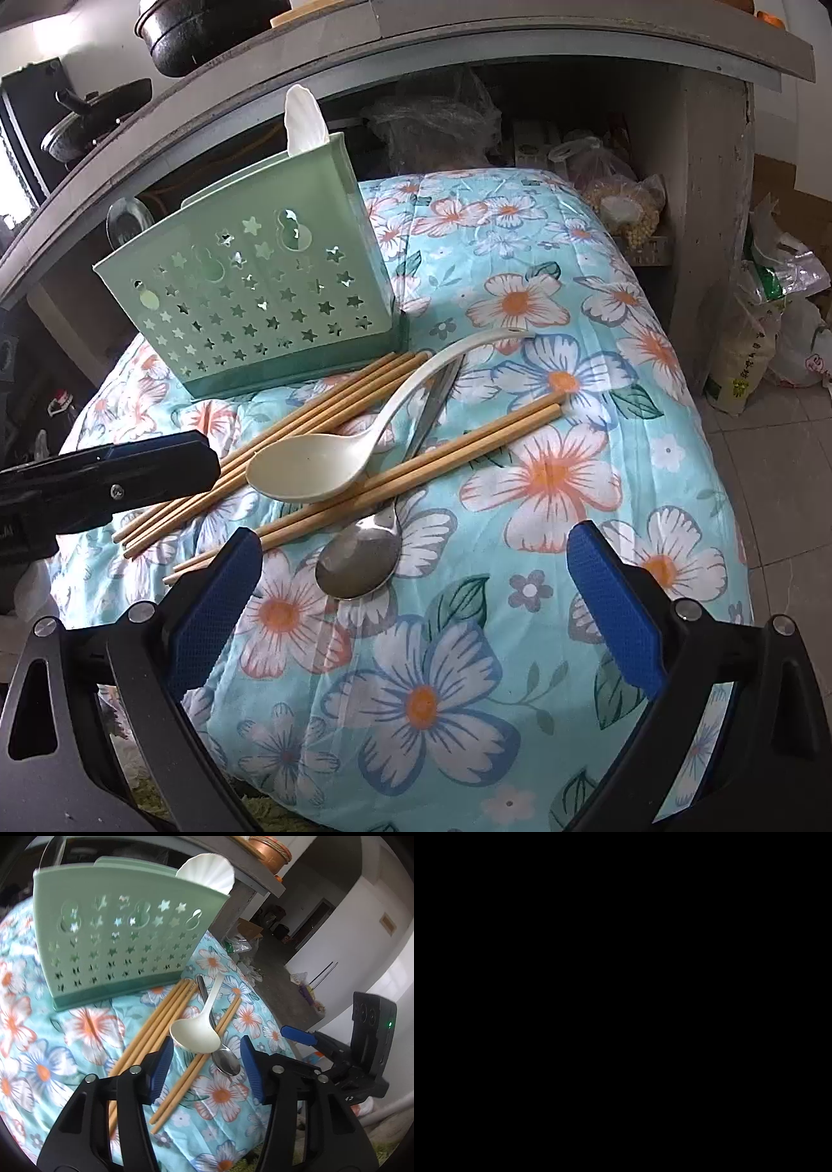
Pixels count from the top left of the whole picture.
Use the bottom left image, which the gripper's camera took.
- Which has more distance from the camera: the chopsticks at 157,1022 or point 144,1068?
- The chopsticks at 157,1022
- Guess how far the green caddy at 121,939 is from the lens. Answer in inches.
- Approx. 4.6 in
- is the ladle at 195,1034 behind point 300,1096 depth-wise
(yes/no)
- Yes
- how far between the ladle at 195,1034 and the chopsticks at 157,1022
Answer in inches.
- Approx. 1.8 in
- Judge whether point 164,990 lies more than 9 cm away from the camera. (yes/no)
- Yes
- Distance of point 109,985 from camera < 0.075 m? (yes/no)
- No
